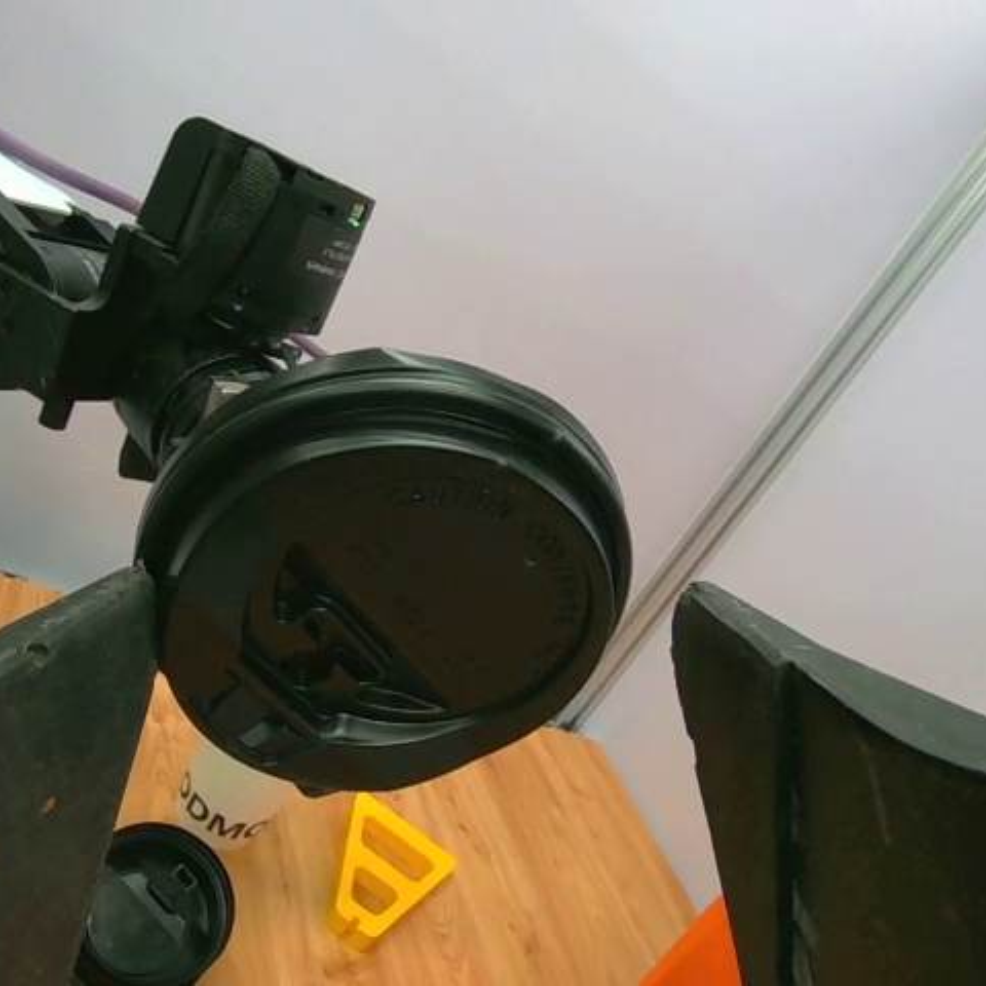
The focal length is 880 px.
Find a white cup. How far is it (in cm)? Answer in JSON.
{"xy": [214, 791], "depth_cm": 58.1}
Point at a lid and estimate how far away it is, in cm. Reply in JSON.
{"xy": [389, 565], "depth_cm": 13.6}
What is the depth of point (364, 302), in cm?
76.2
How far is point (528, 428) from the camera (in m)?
0.13
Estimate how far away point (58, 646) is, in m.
0.11
